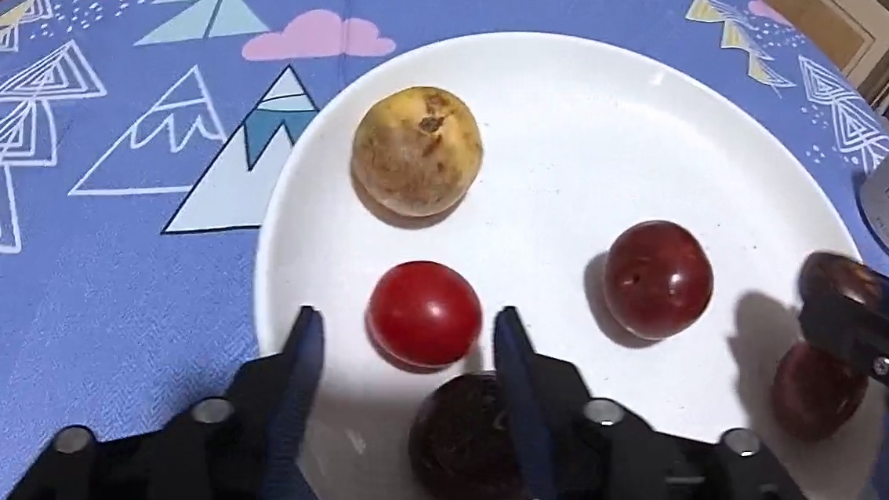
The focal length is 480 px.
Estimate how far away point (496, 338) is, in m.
0.115
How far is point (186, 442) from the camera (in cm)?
6.8
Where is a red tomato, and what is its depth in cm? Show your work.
Position in the image: (424, 313)
Edges: (371, 292), (475, 343)
Apparent size = √((475 − 371)² + (343 − 292)²) = 116 px
Real size ≈ 3.2 cm
Distance from the camera = focal length × real size ÷ apparent size = 480 × 3.2 ÷ 116 = 13.2 cm
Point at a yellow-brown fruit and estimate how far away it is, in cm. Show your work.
Position in the image: (416, 152)
Edges: (383, 210), (450, 93)
Apparent size = √((450 − 383)² + (210 − 93)²) = 135 px
Real size ≈ 4.7 cm
Distance from the camera = focal length × real size ÷ apparent size = 480 × 4.7 ÷ 135 = 16.7 cm
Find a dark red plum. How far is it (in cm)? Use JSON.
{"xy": [659, 279], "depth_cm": 13.5}
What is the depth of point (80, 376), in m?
0.136
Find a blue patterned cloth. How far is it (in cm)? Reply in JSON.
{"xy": [101, 297], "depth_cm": 15.6}
